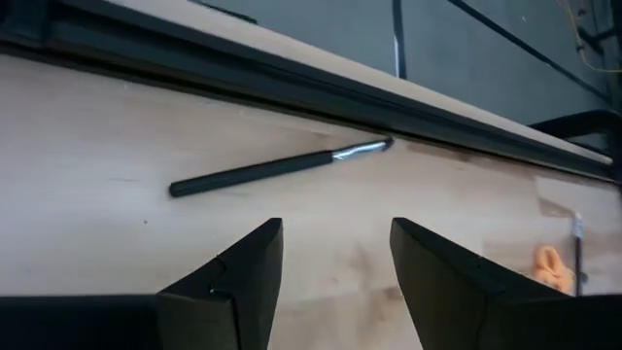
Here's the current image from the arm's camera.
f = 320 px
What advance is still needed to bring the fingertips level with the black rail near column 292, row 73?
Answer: Around 6.6 centimetres.
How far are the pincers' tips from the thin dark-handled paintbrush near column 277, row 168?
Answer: Around 5.5 centimetres.
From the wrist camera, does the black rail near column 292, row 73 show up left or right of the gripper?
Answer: Left.
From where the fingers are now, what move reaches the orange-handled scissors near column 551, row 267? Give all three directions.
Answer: Right: 22.3 centimetres, down: 13.1 centimetres, forward: 16.1 centimetres.
